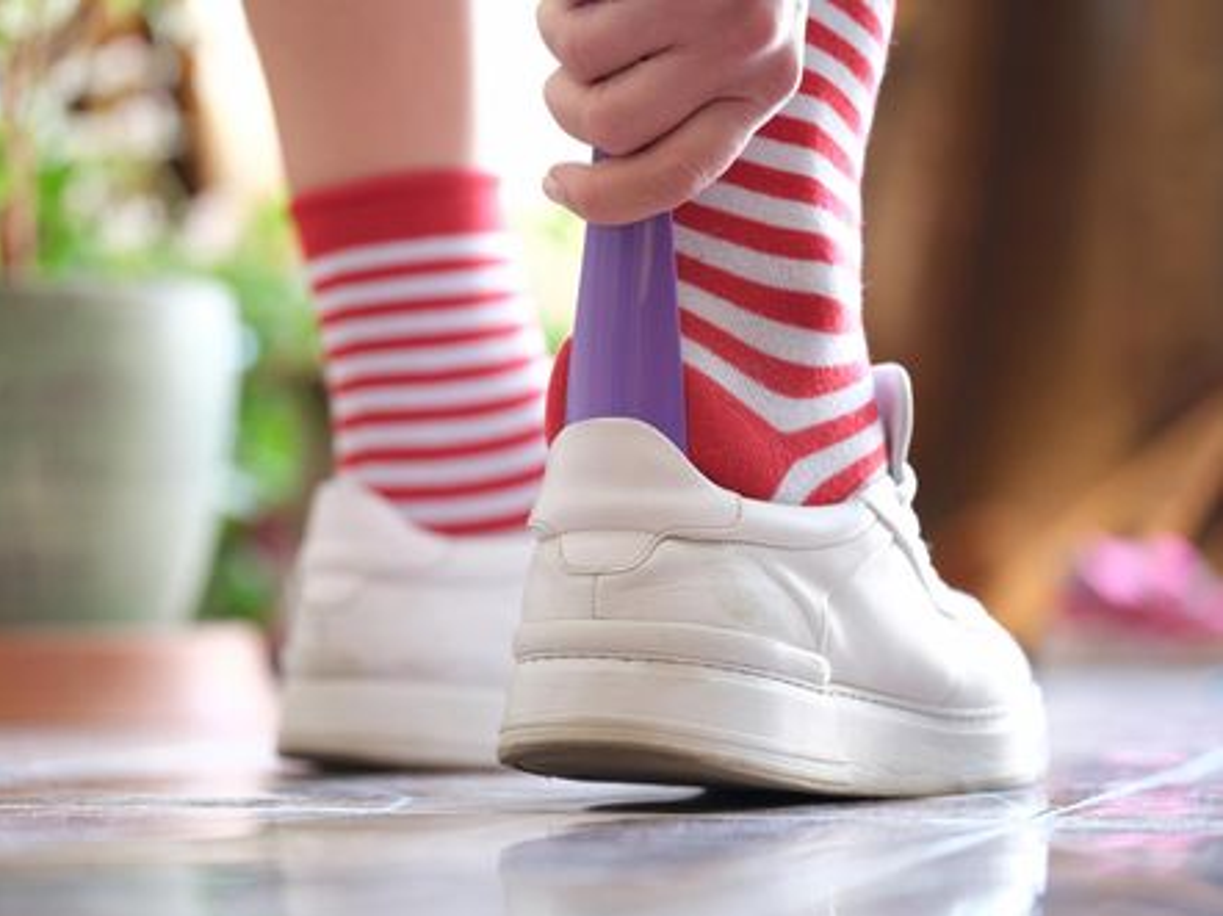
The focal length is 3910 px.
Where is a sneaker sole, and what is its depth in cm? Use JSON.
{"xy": [753, 734], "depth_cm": 122.6}
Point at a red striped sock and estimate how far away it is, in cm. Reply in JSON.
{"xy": [427, 347], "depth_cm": 152.7}
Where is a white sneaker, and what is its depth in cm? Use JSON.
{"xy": [756, 637], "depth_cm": 123.9}
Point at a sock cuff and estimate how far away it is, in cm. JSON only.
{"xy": [397, 208], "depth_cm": 153.7}
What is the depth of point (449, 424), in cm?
152.0
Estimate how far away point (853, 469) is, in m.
1.289
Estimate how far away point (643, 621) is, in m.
1.233
